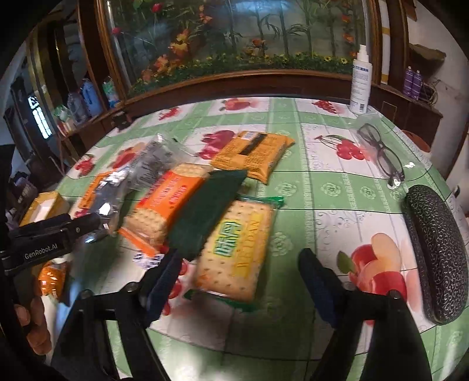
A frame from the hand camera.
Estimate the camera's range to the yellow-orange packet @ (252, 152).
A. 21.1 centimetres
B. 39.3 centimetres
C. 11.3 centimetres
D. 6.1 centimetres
A. 21.1 centimetres
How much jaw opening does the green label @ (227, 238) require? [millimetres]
16 millimetres.
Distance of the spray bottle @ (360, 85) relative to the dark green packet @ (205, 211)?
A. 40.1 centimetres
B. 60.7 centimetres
A. 40.1 centimetres
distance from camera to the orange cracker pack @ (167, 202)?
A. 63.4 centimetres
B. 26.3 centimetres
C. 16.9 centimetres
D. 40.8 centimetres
C. 16.9 centimetres
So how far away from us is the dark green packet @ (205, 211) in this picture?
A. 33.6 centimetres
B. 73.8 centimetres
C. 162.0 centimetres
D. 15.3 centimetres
D. 15.3 centimetres
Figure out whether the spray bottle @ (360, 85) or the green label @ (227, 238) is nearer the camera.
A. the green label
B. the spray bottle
A. the green label
